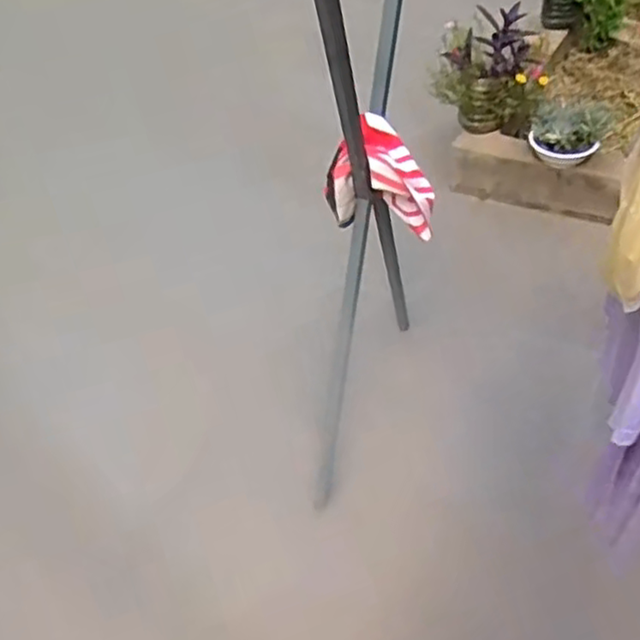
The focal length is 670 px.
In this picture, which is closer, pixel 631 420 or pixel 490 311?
pixel 631 420

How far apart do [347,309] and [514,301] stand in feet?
2.695

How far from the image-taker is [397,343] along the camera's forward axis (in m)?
2.103

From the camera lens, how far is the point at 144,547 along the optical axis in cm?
147.2

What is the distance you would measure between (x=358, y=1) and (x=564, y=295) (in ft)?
4.483

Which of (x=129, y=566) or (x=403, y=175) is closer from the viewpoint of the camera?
(x=403, y=175)

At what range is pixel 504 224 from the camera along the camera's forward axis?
7.051ft

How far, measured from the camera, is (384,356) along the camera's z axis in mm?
2104

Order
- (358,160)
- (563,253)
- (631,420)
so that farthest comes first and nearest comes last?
(563,253) > (358,160) > (631,420)

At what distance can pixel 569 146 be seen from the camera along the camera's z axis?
89.64 inches

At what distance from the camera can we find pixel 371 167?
122.5 centimetres

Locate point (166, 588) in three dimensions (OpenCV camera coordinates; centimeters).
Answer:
(-33.8, 59.3, 145.9)

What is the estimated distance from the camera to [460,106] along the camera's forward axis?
8.193 ft

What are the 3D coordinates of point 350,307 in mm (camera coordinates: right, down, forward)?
(68, -26, 1425)

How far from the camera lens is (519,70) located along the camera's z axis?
2.386 metres

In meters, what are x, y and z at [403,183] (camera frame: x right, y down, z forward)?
(0.152, -0.244, 1.219)

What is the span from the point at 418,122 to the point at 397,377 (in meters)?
0.984

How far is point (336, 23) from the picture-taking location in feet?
3.105

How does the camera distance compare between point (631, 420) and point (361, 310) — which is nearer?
point (631, 420)

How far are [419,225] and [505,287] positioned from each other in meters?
0.840

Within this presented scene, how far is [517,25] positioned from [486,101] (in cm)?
25.4

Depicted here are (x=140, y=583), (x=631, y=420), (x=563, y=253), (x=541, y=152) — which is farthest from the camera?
(x=541, y=152)

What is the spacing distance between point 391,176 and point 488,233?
0.964 meters
